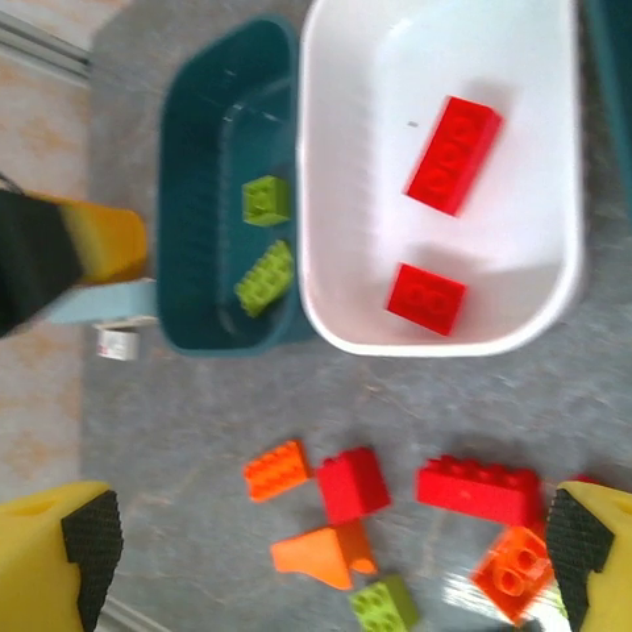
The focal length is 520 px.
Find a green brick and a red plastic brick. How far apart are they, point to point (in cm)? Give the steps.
Green brick: at (265, 194), depth ≈ 41.1 cm
Red plastic brick: at (464, 137), depth ≈ 30.0 cm
Offset in the image plane ≈ 13.0 cm
Depth offset = 41.1 − 30.0 = 11.1 cm
Total distance = √(offset in the image plane² + depth offset²) = √(13.0² + 11.1²) = 17.1 cm
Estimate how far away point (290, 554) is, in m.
0.361
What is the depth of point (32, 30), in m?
0.671
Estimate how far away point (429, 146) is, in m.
0.314
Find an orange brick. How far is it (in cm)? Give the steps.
Position in the image: (282, 468)
Opposite edges: (267, 453), (286, 490)
Size in pixels = √((286 − 267)² + (490 − 453)²) = 42 px
Physical size ≈ 3.2 cm
Distance = focal length × physical size ÷ size in pixels = 520 × 3.2 ÷ 42 = 39.6 cm
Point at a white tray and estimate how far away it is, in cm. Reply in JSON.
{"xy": [382, 59], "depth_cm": 36.0}
